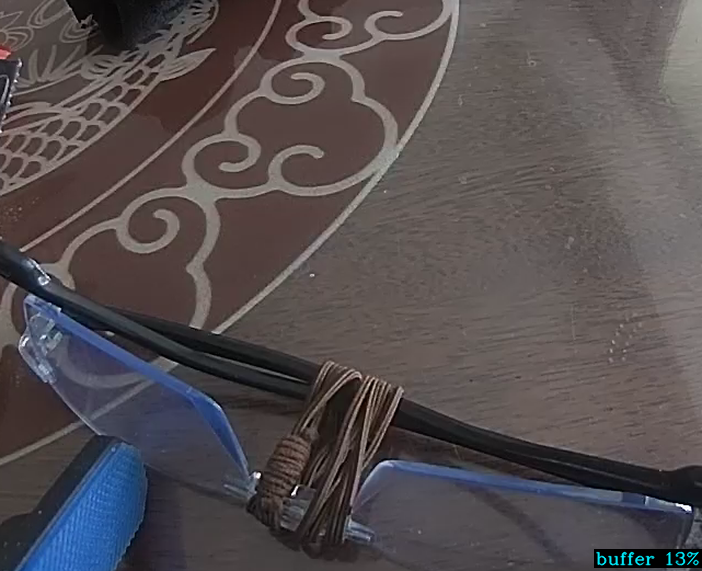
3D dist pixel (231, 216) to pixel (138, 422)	0.052 metres
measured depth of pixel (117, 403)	0.130 metres
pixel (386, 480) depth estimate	0.118 metres
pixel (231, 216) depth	0.154 metres
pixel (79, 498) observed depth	0.095 metres
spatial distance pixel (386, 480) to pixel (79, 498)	0.053 metres
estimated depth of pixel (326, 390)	0.123 metres
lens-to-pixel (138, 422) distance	0.128 metres
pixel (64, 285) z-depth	0.137 metres
